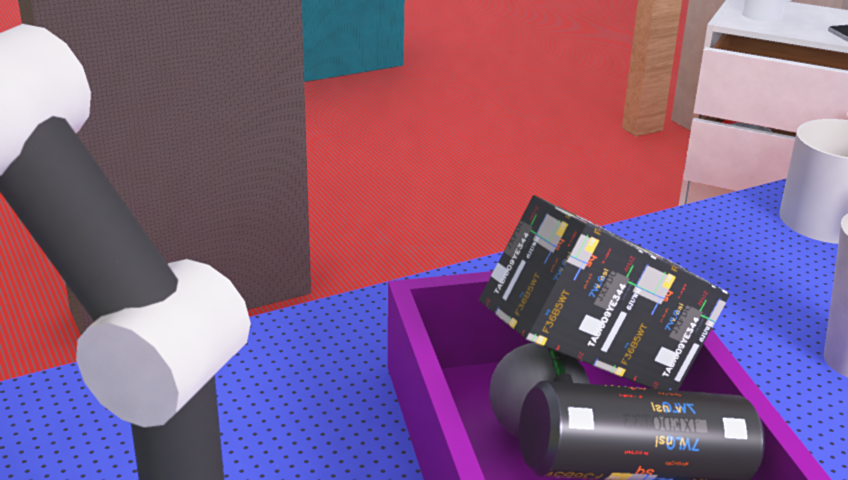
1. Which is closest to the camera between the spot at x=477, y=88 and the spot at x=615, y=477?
The spot at x=615, y=477.
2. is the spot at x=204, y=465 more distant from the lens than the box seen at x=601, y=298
No.
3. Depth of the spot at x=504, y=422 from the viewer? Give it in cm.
69.7 centimeters.
